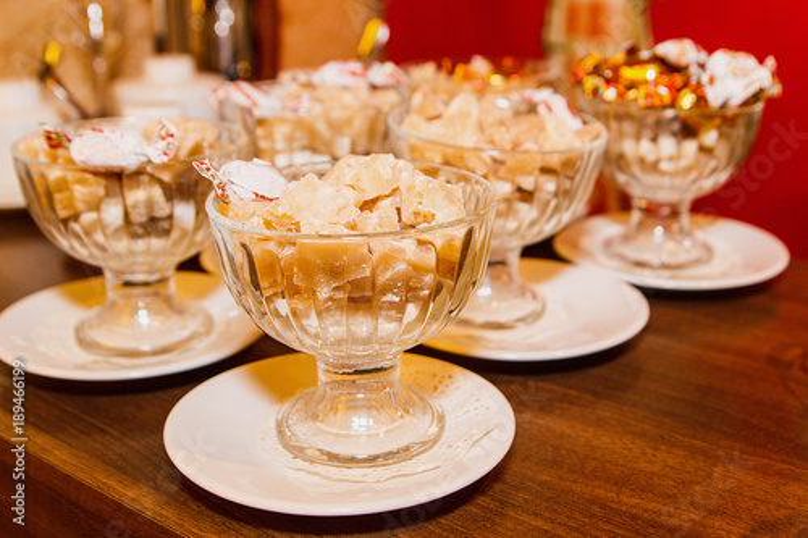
1. Compute the depth of the glass dessert bowl seen at (356, 291) in camera coordinates. (Unit: cm)
49.8cm
2. Compute the depth of the glass bowl base seen at (359, 427) in camera coordinates. (Unit: cm)
54.7cm
3. Compute the depth of the round white saucer seen at (299, 490) in camera coordinates. (Unit: cm)
50.5cm
4. Compute the depth of the surface at (411, 186) in camera coordinates. (Unit: cm)
52.0cm
5. Compute the depth of the surface at (113, 388) in camera coordinates. (Unit: cm)
60.8cm
6. Compute the depth of the surface at (736, 404) in camera coordinates. (Unit: cm)
59.3cm
7. What's the distance to the surface at (146, 456) from the camera position, in cm?
54.7cm
